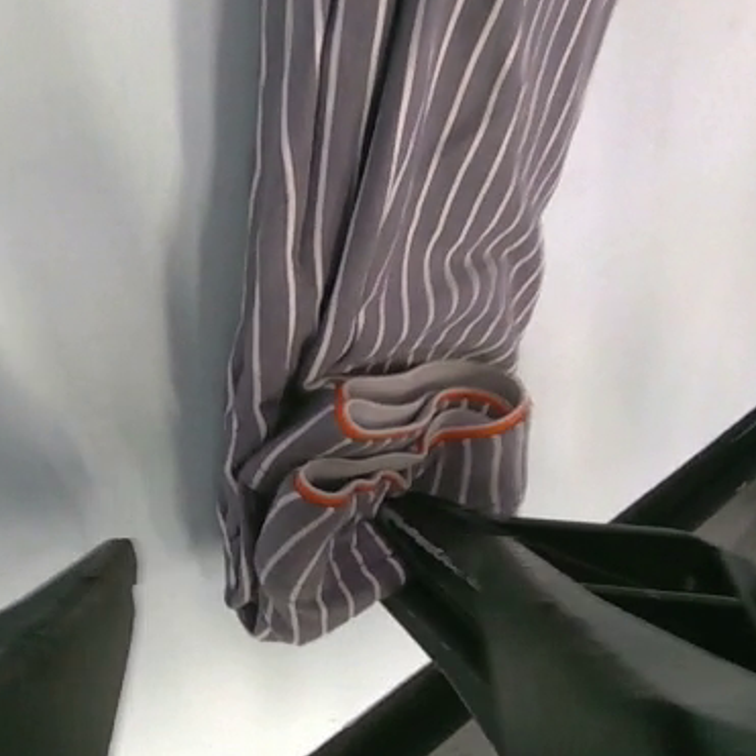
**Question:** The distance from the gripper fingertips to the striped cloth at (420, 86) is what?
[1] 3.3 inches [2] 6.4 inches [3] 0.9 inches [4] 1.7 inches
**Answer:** 1

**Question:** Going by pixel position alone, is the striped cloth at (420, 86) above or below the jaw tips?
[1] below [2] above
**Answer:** 2

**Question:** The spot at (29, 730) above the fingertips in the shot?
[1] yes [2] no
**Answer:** 2

